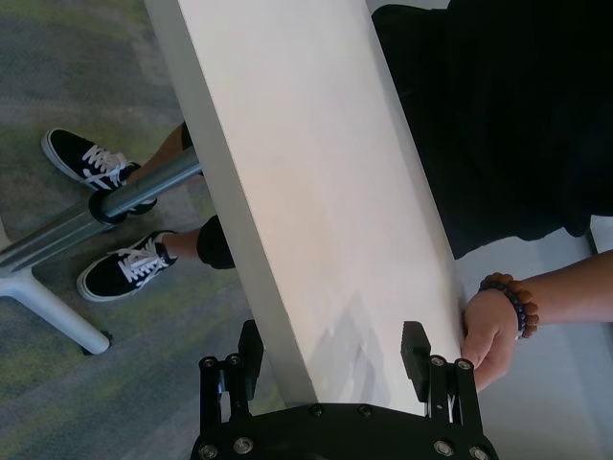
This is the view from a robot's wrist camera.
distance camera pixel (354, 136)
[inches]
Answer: 10.9
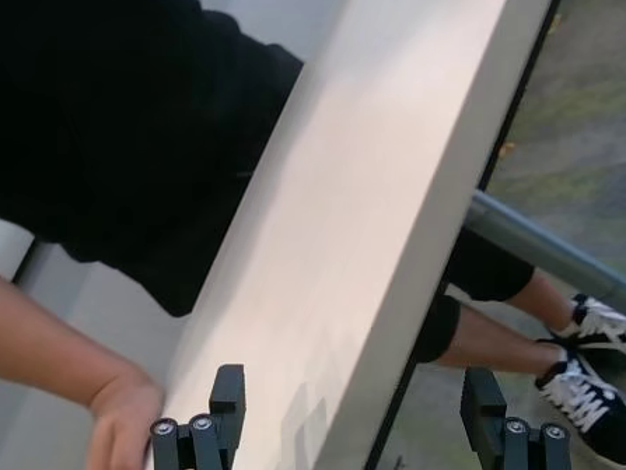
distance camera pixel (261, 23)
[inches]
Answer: 53.8
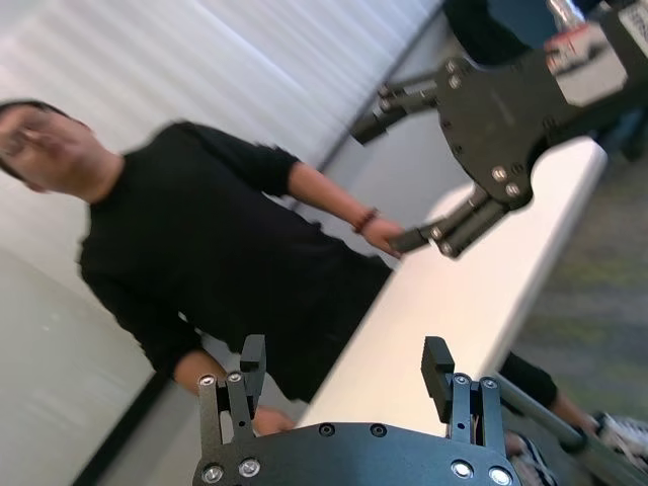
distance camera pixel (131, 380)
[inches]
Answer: 47.3
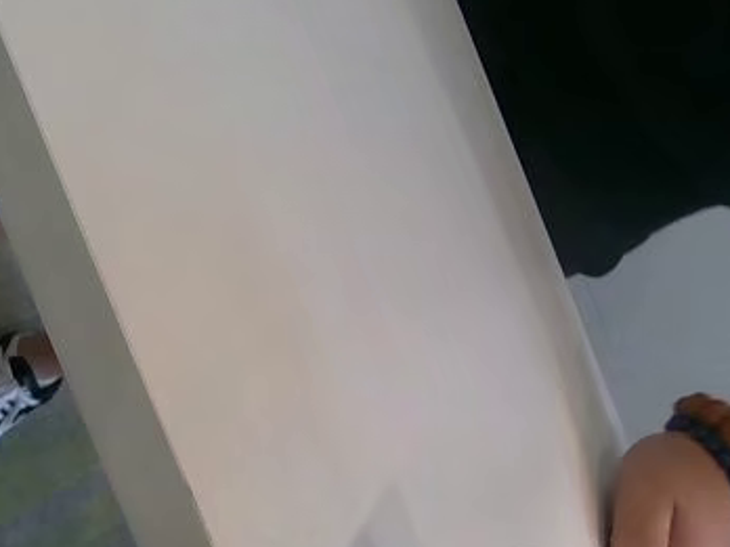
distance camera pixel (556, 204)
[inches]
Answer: 23.5
